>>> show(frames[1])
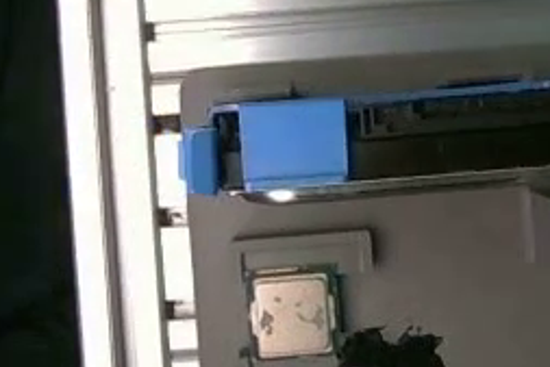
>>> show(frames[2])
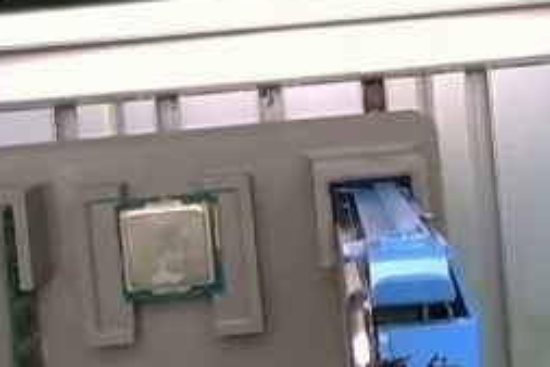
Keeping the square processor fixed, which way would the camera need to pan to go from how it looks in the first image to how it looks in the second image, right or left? right
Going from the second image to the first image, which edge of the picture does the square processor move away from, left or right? left
